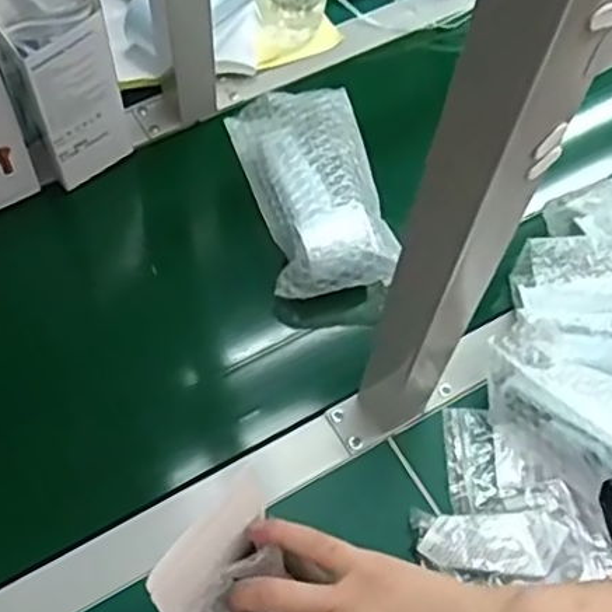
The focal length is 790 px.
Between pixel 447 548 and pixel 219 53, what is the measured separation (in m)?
0.513

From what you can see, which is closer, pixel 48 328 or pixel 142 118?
pixel 142 118

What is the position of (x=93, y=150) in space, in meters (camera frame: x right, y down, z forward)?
(-0.180, -0.131, 0.671)

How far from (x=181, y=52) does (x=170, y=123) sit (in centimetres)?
7.9

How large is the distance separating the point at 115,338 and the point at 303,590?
1.924ft

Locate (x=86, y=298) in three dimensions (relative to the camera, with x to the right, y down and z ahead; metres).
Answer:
(-0.236, -0.007, 0.846)

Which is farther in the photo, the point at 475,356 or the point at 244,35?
the point at 244,35

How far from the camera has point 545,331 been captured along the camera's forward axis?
1.953 ft

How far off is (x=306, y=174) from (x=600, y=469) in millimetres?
321

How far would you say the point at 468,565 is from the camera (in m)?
0.541

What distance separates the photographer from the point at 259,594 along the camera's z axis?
0.353 metres

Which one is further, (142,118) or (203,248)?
(203,248)

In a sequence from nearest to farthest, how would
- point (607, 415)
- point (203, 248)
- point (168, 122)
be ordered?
point (607, 415) < point (168, 122) < point (203, 248)

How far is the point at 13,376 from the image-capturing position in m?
0.803

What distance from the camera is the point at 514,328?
23.56 inches

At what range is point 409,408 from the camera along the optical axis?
1.966 feet

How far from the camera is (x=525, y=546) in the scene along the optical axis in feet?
1.764

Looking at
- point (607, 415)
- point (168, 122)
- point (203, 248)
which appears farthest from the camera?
point (203, 248)

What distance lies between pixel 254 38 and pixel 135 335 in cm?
35.1

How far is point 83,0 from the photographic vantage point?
1.906 ft

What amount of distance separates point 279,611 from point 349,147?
0.431 metres

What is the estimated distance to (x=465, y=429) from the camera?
608 mm

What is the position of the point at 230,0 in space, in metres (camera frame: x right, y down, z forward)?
(-0.076, -0.303, 0.803)
